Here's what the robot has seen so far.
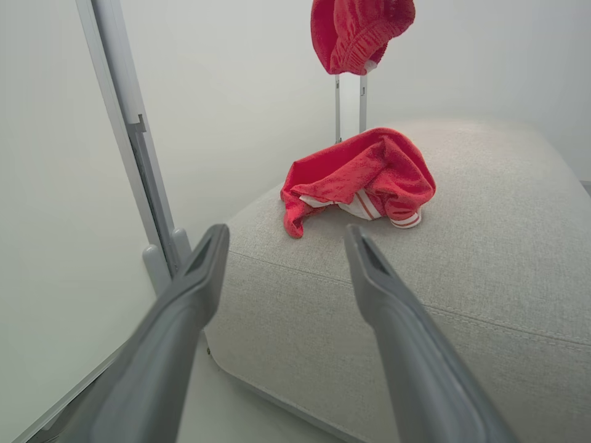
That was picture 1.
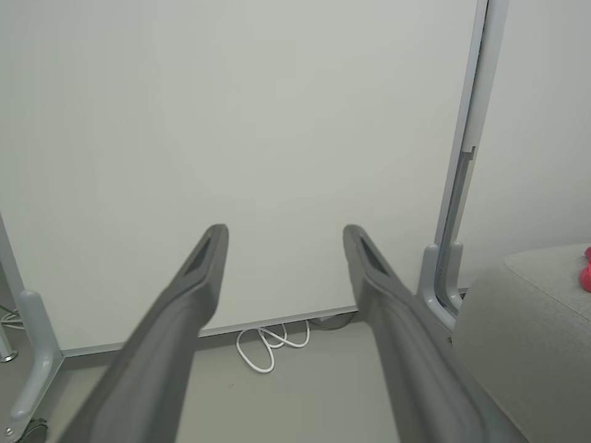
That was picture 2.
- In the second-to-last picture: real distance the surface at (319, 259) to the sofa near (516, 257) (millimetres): 210
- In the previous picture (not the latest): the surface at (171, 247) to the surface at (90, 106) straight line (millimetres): 332
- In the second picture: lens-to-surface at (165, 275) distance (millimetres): 660
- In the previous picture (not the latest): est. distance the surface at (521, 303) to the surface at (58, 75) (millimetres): 665
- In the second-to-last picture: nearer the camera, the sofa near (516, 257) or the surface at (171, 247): sofa near (516, 257)
